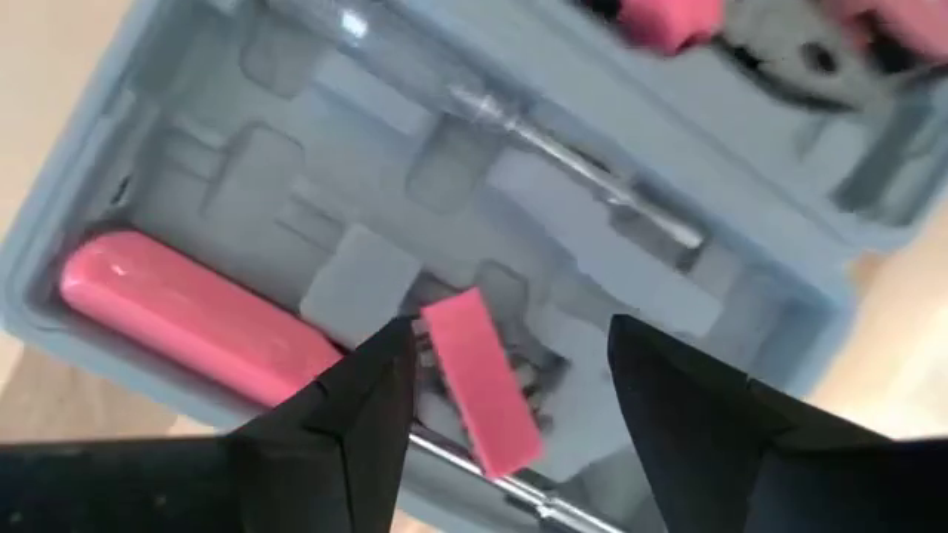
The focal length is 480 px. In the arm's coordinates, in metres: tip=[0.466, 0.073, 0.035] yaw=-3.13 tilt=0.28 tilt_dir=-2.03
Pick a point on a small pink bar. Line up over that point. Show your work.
Small pink bar: at (477, 376)
Going straight down, the gripper lands at: (489, 312)
Offset right in the image: about -0.006 m
Offset up in the image: about -0.014 m
Image right, in the arm's axes = (cos(yaw), sin(yaw)) = (cos(-3.13), sin(-3.13)) = (-1.000, -0.012)
Image up, in the arm's axes = (-sin(yaw), cos(yaw)) = (0.012, -1.000)
Move = offset right * image right + offset up * image up = -0.006 * (-1.000, -0.012) + (-0.014) * (0.012, -1.000) = (0.006, 0.014) m
Goal = tip + move = (0.466, 0.073) + (0.006, 0.014) = (0.472, 0.087) m
Distance to move = sqrt(0.006^2 + 0.014^2) = 0.015 m
Already lined up (within 0.02 m)? 0.015 < 0.02, so yes
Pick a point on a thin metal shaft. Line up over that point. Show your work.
Thin metal shaft: at (571, 156)
Going straight down, the gripper lands at: (489, 312)
Offset right in the image: about 0.024 m
Offset up in the image: about 0.048 m
Image right, in the arm's axes = (cos(yaw), sin(yaw)) = (cos(-3.13), sin(-3.13)) = (-1.000, -0.012)
Image up, in the arm's axes = (-sin(yaw), cos(yaw)) = (0.012, -1.000)
Move = offset right * image right + offset up * image up = 0.024 * (-1.000, -0.012) + 0.048 * (0.012, -1.000) = (-0.023, -0.048) m
Goal = tip + move = (0.466, 0.073) + (-0.023, -0.048) = (0.443, 0.025) m
Distance to move = sqrt((-0.023)^2 + (-0.048)^2) = 0.053 m
Already lined up (within 0.02 m)? 0.053 >= 0.02, so no
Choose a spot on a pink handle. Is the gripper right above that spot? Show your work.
Pink handle: at (194, 320)
Going straight down, the gripper lands at: (489, 312)
Offset right in the image: about -0.082 m
Offset up in the image: about 0.002 m
Image right, in the arm's axes = (cos(yaw), sin(yaw)) = (cos(-3.13), sin(-3.13)) = (-1.000, -0.012)
Image up, in the arm's axes = (-sin(yaw), cos(yaw)) = (0.012, -1.000)
Move = offset right * image right + offset up * image up = -0.082 * (-1.000, -0.012) + 0.002 * (0.012, -1.000) = (0.082, -0.001) m
Goal = tip + move = (0.466, 0.073) + (0.082, -0.001) = (0.548, 0.072) m
Distance to move = sqrt(0.082^2 + (-0.001)^2) = 0.082 m
Lined up (within 0.02 m)? 0.082 >= 0.02, so no
